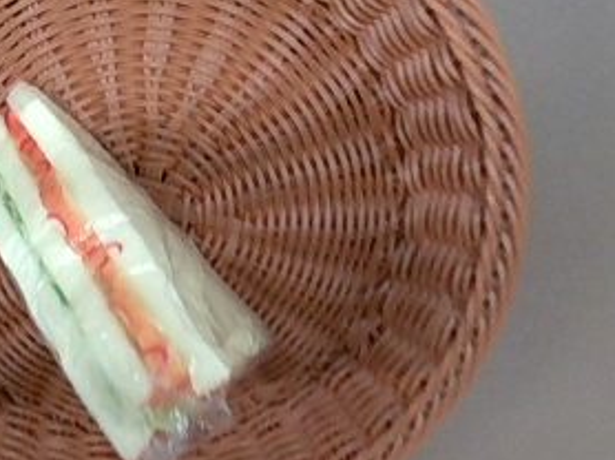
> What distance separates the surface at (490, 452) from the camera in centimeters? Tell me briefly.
I'd estimate 43.2 cm.
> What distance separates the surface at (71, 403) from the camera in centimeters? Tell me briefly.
I'd estimate 38.5 cm.
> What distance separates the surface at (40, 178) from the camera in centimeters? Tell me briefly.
I'd estimate 30.9 cm.
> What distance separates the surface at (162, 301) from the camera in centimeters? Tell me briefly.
I'd estimate 27.6 cm.
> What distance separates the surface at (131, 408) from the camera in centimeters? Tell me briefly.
I'd estimate 26.7 cm.
